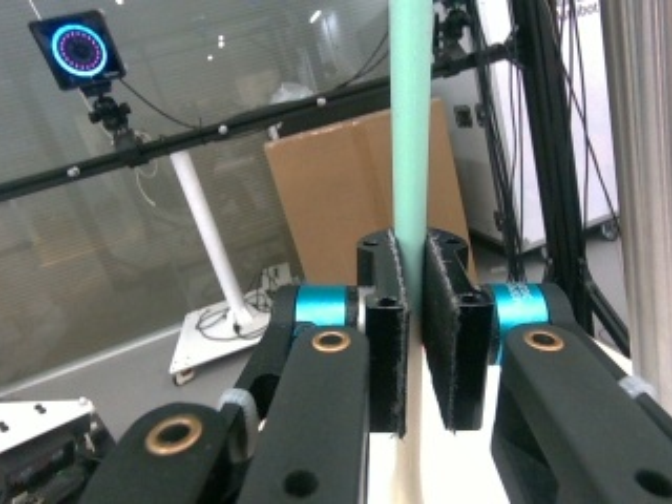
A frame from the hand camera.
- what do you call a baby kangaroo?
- a joey
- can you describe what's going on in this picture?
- a black robot gripper is holding a long, upright mint-green stick between its two padded jaws. behind it are a cardboard box, a white stand on a wheeled base and a black frame with a glowing ring-shaped device mounted on it. there's a big glass panel in the background and some loose cables around.
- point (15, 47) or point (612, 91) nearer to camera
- point (612, 91)
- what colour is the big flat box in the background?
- brown
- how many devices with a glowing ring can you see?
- just one
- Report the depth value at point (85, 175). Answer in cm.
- about 101.0 centimeters
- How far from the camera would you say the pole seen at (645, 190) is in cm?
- about 14.5 centimeters
